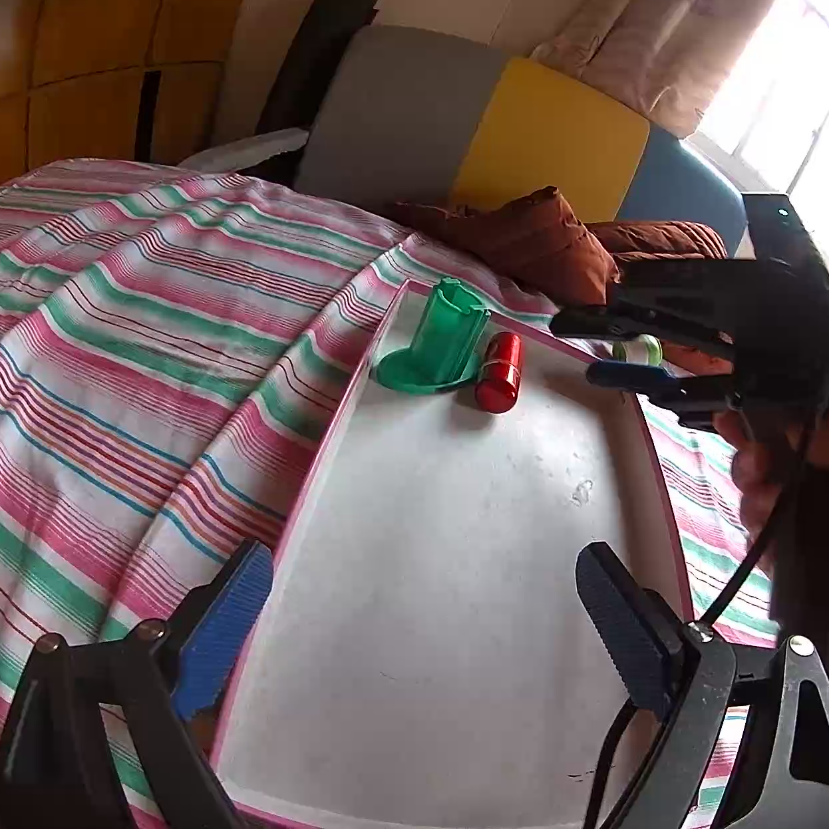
distance between the red cylinder at (501, 364) and the striped bedspread at (128, 350) (cm)	23.1
the red cylinder at (501, 364) camera range (cm)	24.5
object width the red cylinder at (501, 364) (cm)	2.5
